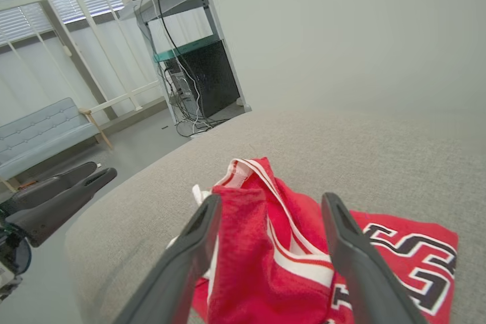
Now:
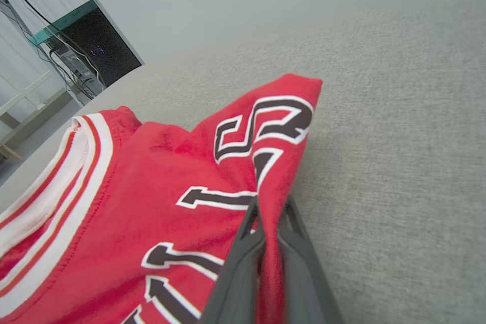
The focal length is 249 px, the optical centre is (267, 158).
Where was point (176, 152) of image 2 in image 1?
hidden
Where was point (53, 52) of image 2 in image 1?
[167, 70]
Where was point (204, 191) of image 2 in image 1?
hidden
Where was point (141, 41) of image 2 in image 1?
[250, 83]
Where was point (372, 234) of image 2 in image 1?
out of view
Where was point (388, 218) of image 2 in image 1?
out of view
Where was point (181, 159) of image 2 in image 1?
hidden
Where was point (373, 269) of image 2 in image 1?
out of view
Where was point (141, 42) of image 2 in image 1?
[249, 84]
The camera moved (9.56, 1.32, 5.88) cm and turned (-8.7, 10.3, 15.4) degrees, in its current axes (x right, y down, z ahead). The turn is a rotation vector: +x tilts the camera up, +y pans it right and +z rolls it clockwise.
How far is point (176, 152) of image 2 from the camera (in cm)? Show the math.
Match in image 1: hidden, so can't triangulate
Estimated depth ≈ 15.8 cm
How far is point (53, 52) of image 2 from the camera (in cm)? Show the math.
Match in image 1: (167, 70)
Lens distortion: too large to triangulate
Estimated depth ≈ 134.3 cm
